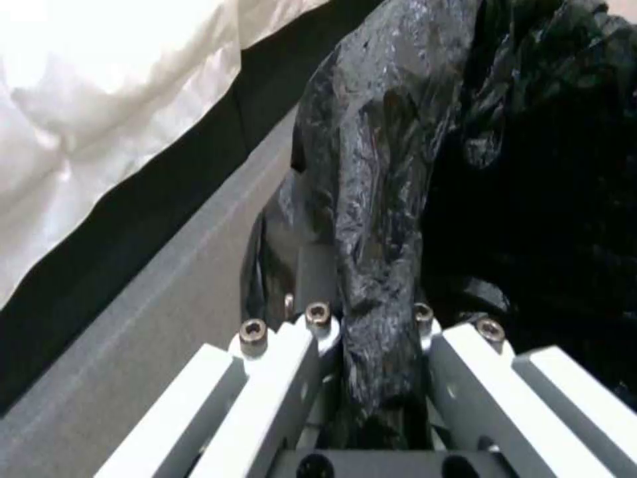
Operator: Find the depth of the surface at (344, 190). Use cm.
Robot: 10.2 cm or so.
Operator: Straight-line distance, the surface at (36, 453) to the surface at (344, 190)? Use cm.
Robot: 35.2 cm or so.
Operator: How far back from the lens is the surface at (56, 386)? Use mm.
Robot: I'd say 298 mm.
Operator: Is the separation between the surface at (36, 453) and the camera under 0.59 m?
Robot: Yes
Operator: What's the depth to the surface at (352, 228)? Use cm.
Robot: The surface at (352, 228) sits about 9.9 cm away.
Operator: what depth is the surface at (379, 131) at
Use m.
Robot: It's about 0.102 m away.
